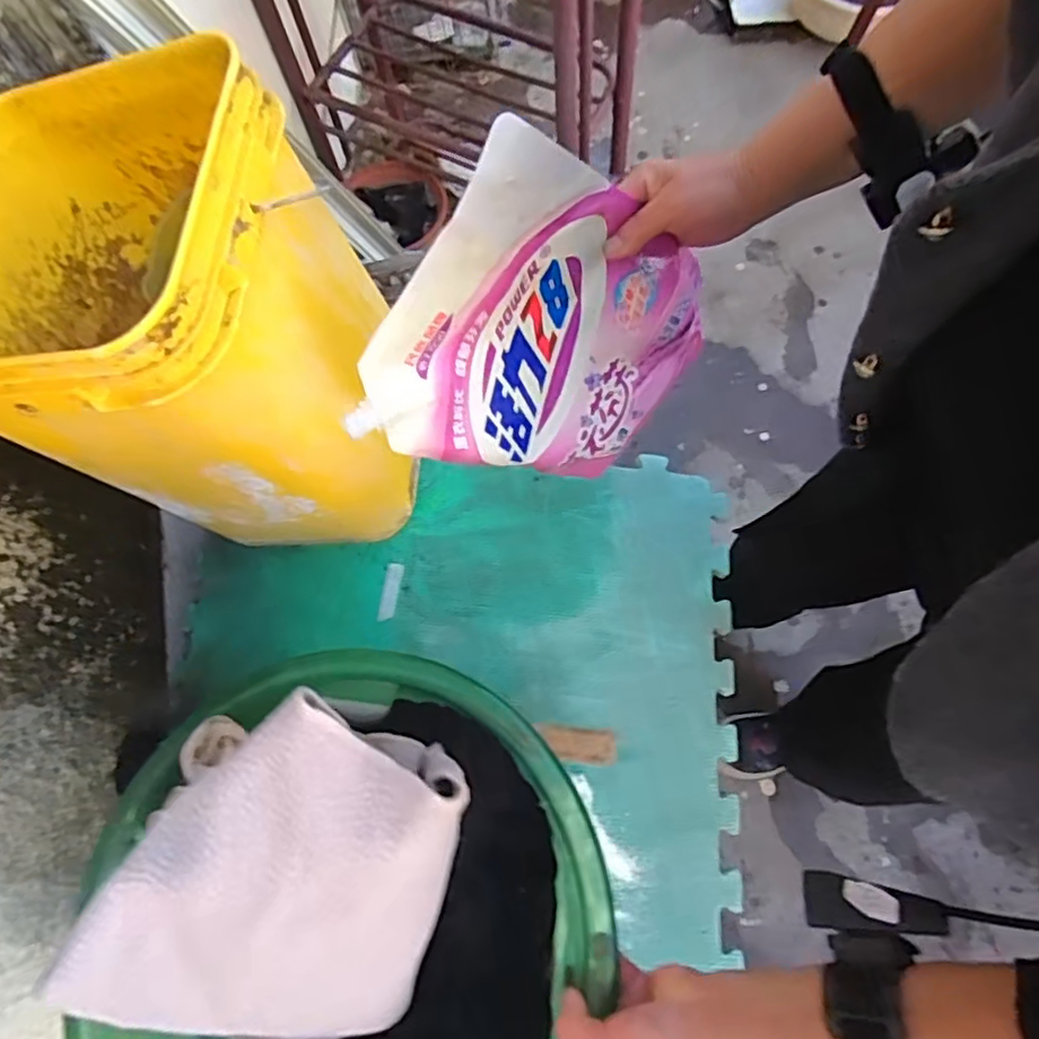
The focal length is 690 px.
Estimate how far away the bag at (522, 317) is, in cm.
50.3
